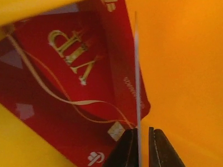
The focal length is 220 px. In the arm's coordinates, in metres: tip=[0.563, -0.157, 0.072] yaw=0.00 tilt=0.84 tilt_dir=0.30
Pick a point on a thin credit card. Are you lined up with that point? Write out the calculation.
Thin credit card: pixel (137, 76)
Where the gripper would land if lowered straight down: (102, 118)
Gap right in the picture ≈ 0.023 m
Gap up in the picture ≈ 0.019 m
Picture right, in the arm's axes = (cos(yaw), sin(yaw)) = (cos(0.00), sin(0.00)) = (1.000, 0.000)
Picture up, in the arm's axes = (-sin(yaw), cos(yaw)) = (0.000, 1.000)
Move = gap right · picture right + gap up · picture up = 0.023 · (1.000, 0.000) + 0.019 · (0.000, 1.000) = (0.023, 0.019) m
Goal = tip + move = (0.563, -0.157) + (0.023, 0.019) = (0.586, -0.138) m
Length of the move = √(0.023² + 0.019²) = 0.030 m
Lined up (within 0.02 m)? 0.030 ≥ 0.02, so no
